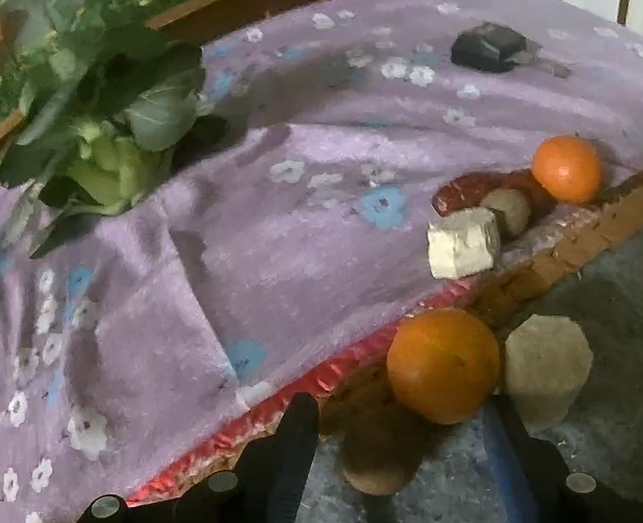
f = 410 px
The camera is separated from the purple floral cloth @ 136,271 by 0.215m.
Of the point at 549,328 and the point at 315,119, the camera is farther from the point at 315,119.
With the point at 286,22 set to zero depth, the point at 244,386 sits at -0.293m.
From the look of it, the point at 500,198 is 0.155m from the camera.
